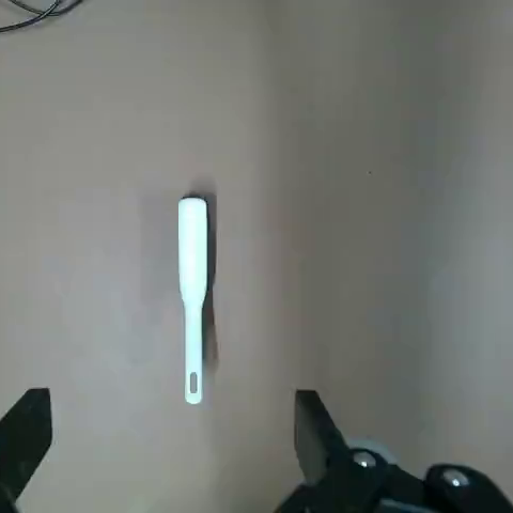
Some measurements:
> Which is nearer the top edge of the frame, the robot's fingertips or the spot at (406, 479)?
the robot's fingertips
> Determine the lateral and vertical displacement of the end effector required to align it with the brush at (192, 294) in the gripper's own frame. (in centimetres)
0.5 centimetres left, 4.5 centimetres down
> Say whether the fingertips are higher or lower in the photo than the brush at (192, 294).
lower
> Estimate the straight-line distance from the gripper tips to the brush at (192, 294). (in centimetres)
40.9 centimetres
